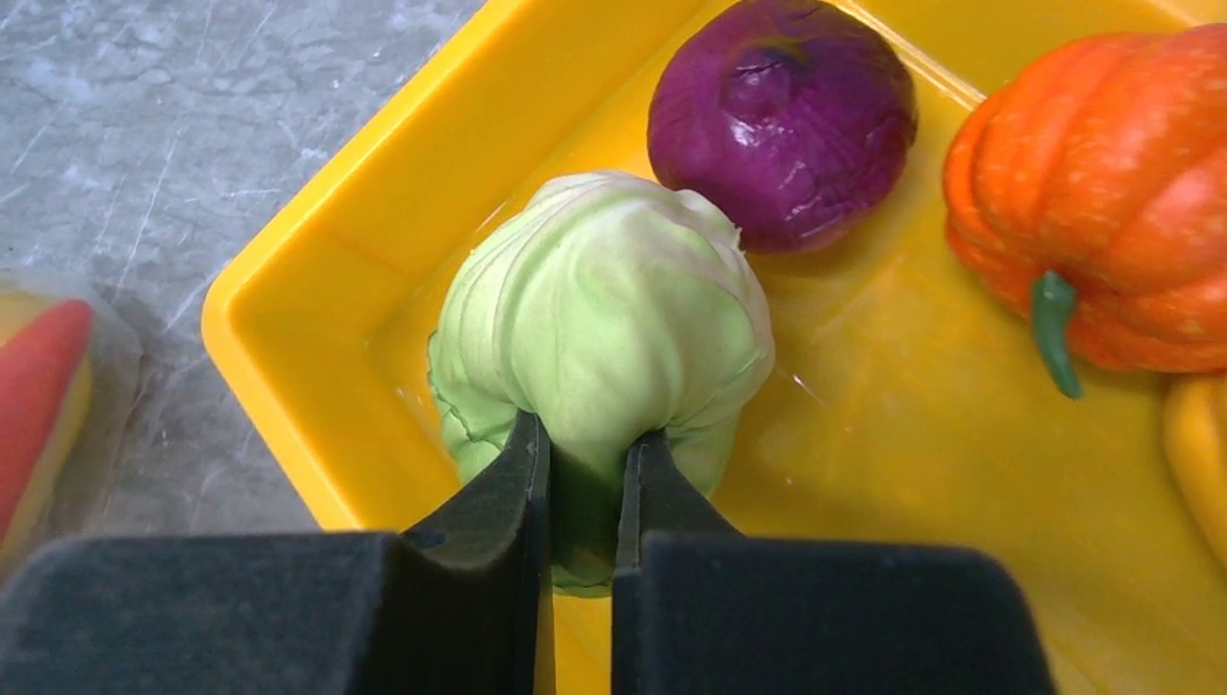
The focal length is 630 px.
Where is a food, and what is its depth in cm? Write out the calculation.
Pixel: (782, 115)
Opposite edges: (686, 42), (884, 198)
Size in pixels = √((884 − 686)² + (198 − 42)²) = 252 px
Real size ≈ 7.1 cm
Depth = focal length × real size / size in pixels = 630 × 7.1 / 252 = 17.8 cm
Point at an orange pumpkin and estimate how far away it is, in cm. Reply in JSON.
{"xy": [1084, 181], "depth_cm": 12.5}
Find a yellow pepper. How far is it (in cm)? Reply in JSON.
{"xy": [1194, 409], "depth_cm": 15.0}
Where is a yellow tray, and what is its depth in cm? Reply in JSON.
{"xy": [913, 440], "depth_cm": 19.3}
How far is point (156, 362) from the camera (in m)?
0.270
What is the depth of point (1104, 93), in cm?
12.5
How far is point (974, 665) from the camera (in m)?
0.029
